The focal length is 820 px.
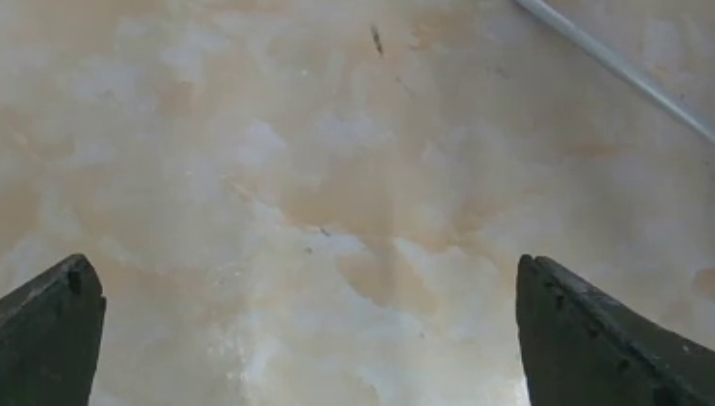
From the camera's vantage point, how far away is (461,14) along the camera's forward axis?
0.238m

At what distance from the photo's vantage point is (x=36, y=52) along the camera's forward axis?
20.8 centimetres

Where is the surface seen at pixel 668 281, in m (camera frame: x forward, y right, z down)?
(0.242, 0.089, 0.022)

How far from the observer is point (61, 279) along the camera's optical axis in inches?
5.01

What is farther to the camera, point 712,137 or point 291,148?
point 712,137

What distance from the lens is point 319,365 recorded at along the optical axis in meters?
0.216

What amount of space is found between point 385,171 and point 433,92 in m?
0.027

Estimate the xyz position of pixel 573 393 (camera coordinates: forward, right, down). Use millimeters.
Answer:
(119, 31, 27)

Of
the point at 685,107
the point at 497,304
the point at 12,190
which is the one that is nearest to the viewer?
the point at 12,190

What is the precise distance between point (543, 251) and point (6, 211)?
0.145 meters

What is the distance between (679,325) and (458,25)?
0.350ft

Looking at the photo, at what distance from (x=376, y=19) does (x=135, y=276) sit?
0.097m

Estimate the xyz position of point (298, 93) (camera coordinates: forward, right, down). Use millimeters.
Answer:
(223, -16, -30)

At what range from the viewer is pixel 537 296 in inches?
5.38

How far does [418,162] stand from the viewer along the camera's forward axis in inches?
9.02

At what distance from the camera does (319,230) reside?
0.722ft

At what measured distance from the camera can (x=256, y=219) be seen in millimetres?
216

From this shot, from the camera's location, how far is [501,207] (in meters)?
0.233

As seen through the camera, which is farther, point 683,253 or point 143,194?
point 683,253

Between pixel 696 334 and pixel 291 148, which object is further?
pixel 696 334

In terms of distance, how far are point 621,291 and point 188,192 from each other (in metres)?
0.125

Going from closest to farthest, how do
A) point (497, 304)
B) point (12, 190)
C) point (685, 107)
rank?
point (12, 190) → point (497, 304) → point (685, 107)
